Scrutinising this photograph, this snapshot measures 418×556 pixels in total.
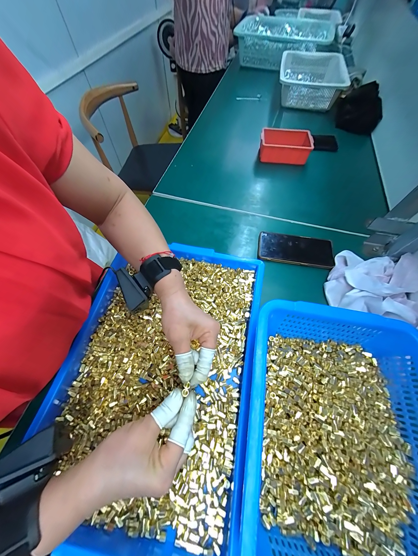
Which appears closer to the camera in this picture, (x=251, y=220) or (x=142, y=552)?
(x=142, y=552)

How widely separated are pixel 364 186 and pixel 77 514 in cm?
90.3

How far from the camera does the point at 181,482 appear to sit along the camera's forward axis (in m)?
0.259

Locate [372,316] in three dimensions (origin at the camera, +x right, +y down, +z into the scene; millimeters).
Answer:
(236, 55, 285)

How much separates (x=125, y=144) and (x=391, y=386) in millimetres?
1664

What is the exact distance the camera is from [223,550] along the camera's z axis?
235 millimetres

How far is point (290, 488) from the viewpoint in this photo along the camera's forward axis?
25.1 cm

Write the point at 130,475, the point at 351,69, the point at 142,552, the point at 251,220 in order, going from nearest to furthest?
1. the point at 130,475
2. the point at 142,552
3. the point at 251,220
4. the point at 351,69

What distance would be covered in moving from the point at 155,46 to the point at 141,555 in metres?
2.956

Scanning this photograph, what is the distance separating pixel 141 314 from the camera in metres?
0.357

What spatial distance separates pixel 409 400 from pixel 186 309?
0.320 metres

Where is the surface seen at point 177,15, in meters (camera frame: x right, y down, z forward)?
(-0.154, -1.299, 0.973)

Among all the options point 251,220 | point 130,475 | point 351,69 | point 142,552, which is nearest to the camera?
point 130,475

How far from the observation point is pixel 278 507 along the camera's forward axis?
0.252m

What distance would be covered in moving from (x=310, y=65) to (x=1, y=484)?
55.99 inches

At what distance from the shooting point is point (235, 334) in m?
0.348

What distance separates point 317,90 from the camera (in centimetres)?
76.3

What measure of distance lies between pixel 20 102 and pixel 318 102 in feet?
3.651

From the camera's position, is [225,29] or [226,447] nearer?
[226,447]

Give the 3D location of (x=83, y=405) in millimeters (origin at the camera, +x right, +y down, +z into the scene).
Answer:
(-186, 188, 292)

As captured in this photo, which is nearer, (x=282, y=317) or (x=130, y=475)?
(x=130, y=475)

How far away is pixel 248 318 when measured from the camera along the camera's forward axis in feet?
1.167

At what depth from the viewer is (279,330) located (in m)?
0.339
